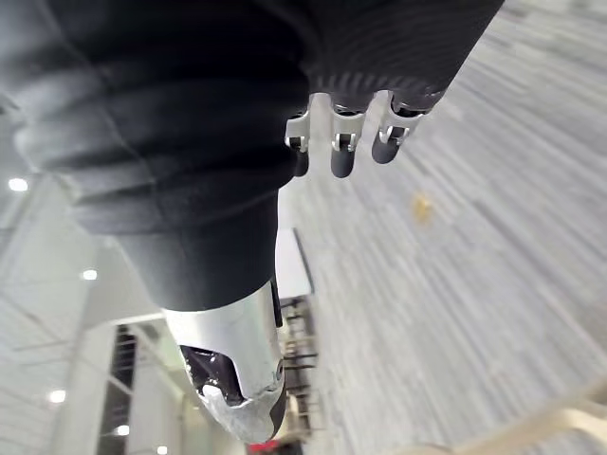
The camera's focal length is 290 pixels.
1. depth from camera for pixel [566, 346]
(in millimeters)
Approximately 736 millimeters
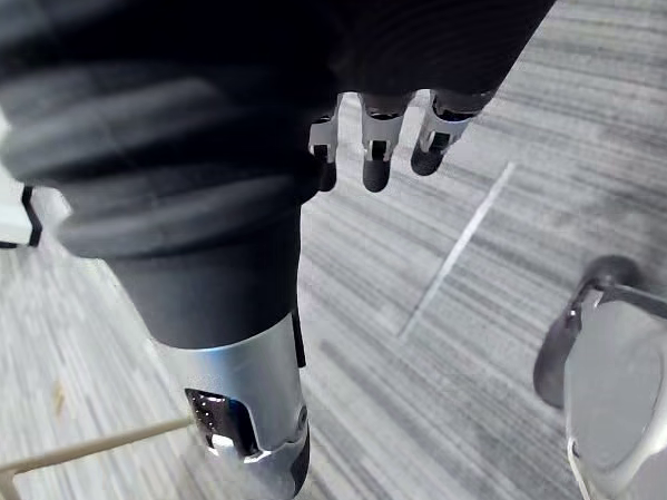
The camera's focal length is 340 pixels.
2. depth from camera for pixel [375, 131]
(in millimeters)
Approximately 159 millimeters
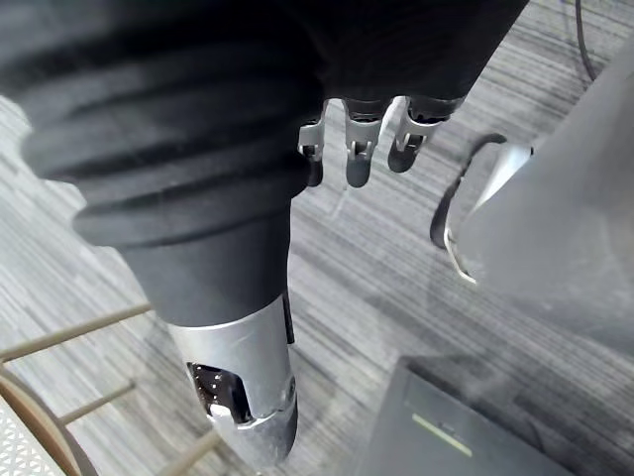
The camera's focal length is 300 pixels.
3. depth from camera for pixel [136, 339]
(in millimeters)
Approximately 935 millimeters
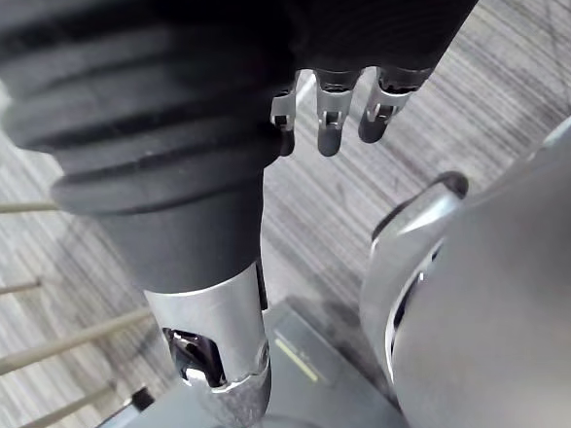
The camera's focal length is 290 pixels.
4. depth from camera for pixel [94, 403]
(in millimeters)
Approximately 904 millimeters
